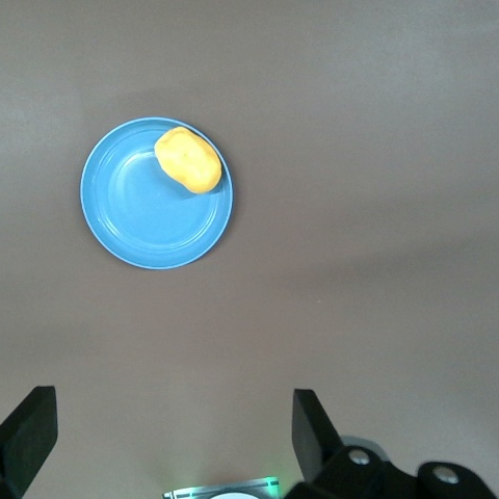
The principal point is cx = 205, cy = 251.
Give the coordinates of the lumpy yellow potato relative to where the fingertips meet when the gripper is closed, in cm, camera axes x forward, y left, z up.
32.1, 1.3, 17.5
